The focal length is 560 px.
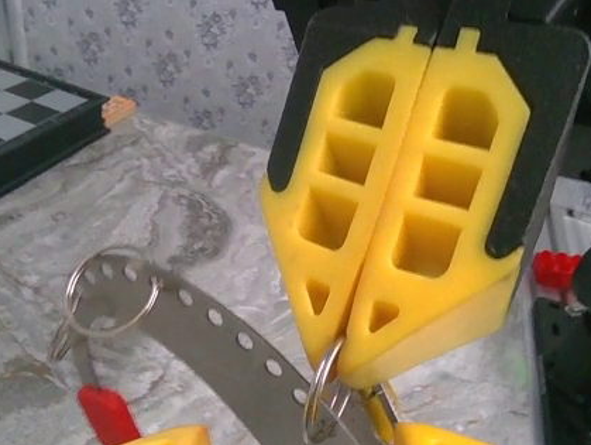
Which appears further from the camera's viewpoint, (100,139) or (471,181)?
(100,139)

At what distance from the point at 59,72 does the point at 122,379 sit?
22.97 inches

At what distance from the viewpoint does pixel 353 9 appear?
0.362 feet

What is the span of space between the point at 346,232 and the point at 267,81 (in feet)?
2.131

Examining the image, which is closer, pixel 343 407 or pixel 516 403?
pixel 343 407

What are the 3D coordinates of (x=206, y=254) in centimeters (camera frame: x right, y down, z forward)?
(-8.1, 3.0, 50.4)

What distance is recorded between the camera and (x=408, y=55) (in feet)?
0.337

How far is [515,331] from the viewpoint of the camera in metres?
0.493

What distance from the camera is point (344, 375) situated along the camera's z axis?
0.329 feet

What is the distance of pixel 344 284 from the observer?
3.97 inches

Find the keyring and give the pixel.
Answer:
[153,297]

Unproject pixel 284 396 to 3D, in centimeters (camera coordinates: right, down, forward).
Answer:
(-0.2, 3.6, 11.2)

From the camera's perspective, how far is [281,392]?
11.2 cm

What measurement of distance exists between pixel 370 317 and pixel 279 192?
0.030m

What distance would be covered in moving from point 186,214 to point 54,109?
0.629 ft

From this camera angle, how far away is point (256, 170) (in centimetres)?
64.1

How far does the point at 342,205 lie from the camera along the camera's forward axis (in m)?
0.105

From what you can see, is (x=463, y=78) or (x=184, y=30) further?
(x=184, y=30)
